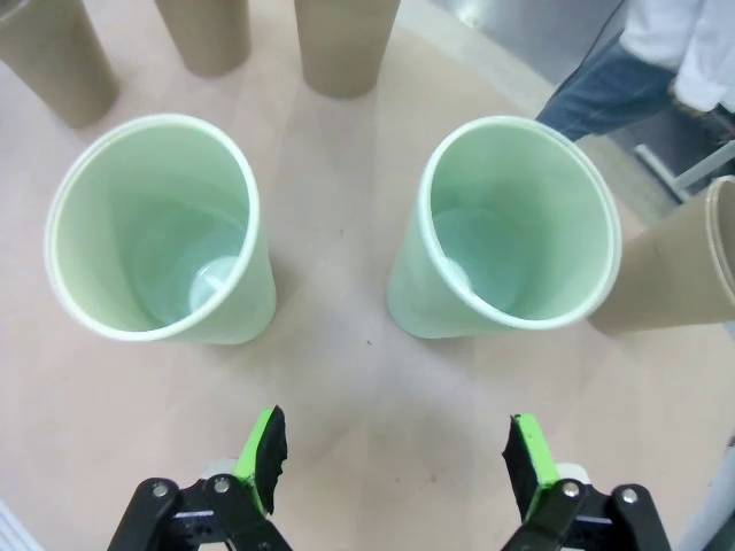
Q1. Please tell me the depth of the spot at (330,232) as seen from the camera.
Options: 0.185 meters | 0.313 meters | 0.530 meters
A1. 0.313 meters

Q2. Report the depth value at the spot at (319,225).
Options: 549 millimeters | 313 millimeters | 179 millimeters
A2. 313 millimeters

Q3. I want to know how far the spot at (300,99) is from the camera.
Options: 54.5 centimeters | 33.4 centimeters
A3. 33.4 centimeters

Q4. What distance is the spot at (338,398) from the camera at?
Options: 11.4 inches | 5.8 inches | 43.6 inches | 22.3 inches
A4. 11.4 inches

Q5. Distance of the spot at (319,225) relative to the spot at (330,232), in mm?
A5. 10 millimeters

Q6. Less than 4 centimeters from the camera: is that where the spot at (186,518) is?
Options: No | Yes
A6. No

